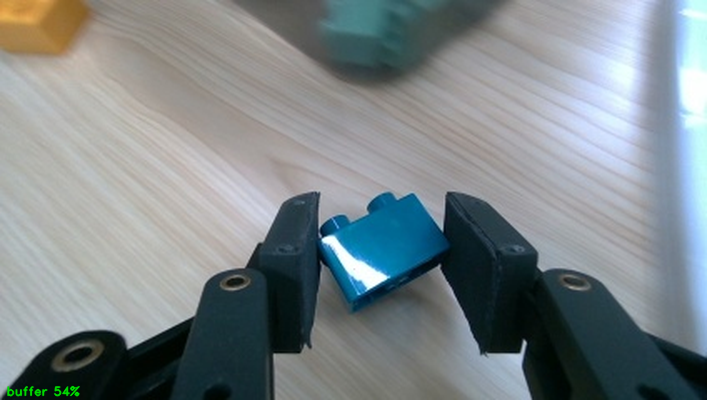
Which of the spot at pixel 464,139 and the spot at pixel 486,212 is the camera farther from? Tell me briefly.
I think the spot at pixel 464,139.
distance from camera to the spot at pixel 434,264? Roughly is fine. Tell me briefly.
Close to 9 cm.
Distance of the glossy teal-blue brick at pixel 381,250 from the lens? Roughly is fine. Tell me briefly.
Roughly 9 cm.
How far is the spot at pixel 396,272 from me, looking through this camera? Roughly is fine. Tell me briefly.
Around 9 cm.
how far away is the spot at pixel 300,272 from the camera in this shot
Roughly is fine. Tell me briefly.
Approximately 7 cm.
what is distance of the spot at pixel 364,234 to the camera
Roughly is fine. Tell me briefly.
9 cm from the camera.
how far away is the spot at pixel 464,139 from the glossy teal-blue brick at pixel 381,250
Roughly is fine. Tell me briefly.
7 cm or so.
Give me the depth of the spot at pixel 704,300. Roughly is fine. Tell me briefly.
Close to 10 cm.
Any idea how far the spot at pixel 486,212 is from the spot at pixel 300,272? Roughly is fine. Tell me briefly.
approx 5 cm
